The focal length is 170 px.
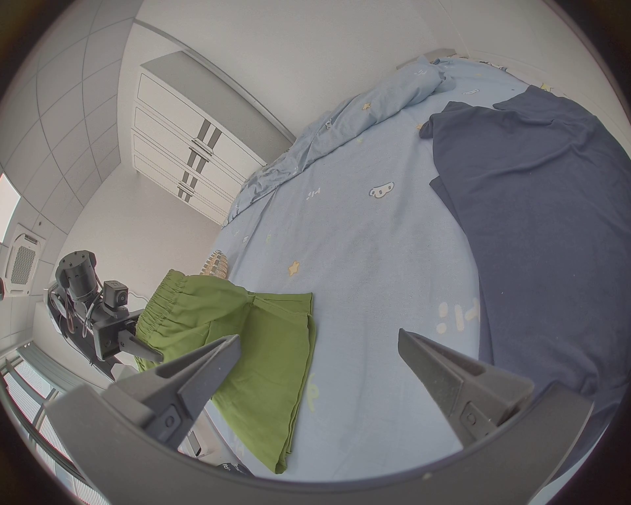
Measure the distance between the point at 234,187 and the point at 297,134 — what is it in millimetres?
864

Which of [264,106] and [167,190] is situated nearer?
[264,106]

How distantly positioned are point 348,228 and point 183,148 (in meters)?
1.905

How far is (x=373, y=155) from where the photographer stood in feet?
1.238

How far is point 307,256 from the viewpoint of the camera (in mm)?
352

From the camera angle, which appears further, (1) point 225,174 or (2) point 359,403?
(1) point 225,174

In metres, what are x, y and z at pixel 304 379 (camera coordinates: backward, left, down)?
(-0.211, 0.015, 0.181)

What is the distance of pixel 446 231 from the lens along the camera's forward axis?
0.600 feet

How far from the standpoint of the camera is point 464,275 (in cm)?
14.7

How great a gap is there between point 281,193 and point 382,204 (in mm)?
515

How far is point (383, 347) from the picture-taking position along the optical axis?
0.171m

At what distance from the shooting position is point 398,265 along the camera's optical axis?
0.210 metres

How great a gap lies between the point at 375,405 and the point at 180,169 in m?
2.363

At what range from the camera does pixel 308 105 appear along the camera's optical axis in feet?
4.041

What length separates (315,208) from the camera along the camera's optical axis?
430mm

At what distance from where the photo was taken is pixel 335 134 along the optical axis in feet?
1.778

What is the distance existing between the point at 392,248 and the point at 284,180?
0.658 metres

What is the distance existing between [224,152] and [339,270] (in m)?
1.597

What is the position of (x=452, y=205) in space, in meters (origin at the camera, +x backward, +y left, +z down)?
(-0.189, -0.188, -0.065)

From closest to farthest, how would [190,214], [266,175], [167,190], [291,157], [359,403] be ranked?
[359,403], [291,157], [266,175], [167,190], [190,214]

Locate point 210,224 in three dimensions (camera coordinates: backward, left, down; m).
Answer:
(-2.640, 1.797, -0.504)

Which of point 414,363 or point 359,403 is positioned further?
point 359,403

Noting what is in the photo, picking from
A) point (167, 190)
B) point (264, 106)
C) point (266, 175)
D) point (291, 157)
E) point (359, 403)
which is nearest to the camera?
point (359, 403)
